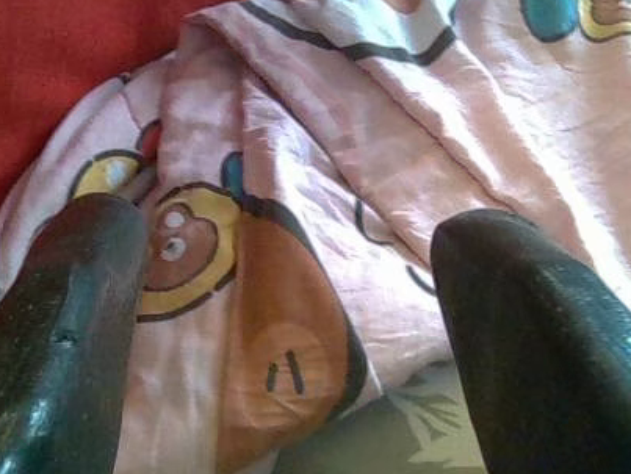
Question: Can you measure the point at (453, 154) to the point at (248, 387) in centimetres?
Answer: It comes to 16.9 centimetres.

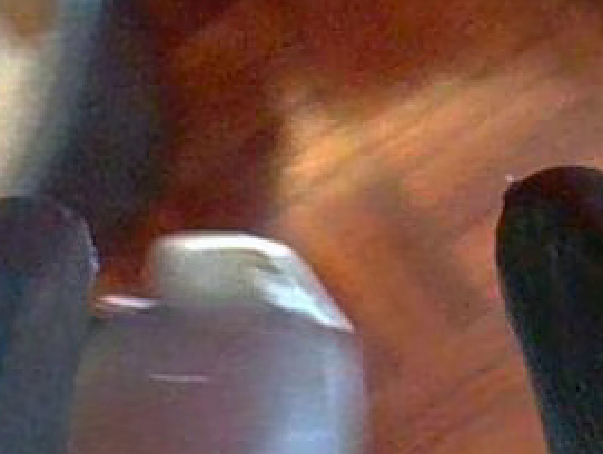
Question: Can you measure the point at (96, 12) to the point at (497, 43) in centimetres?
Answer: It comes to 32.8 centimetres.

